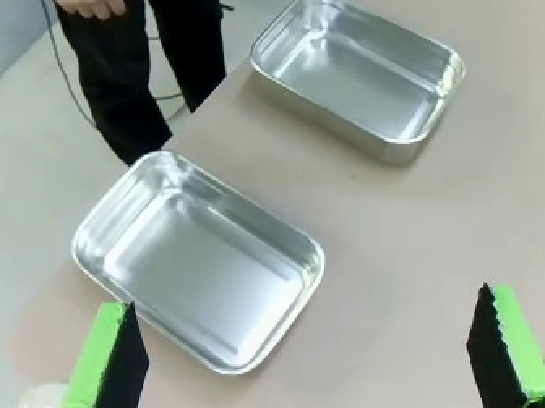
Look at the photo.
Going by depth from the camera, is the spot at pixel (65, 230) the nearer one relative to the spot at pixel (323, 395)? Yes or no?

No.

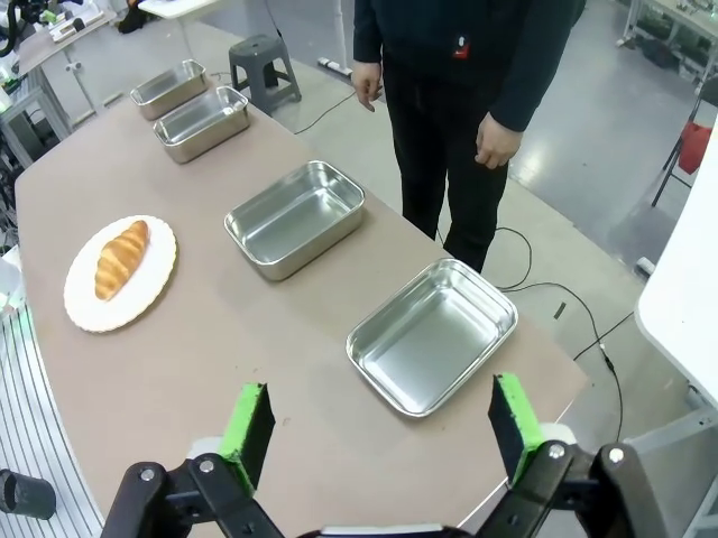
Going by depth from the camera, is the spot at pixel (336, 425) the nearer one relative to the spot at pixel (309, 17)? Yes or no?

Yes.

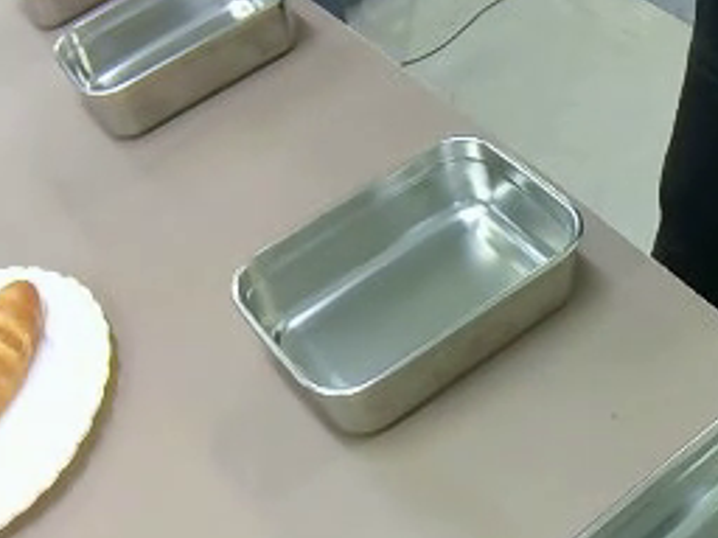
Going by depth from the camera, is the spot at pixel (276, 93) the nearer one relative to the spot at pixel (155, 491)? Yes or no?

No.

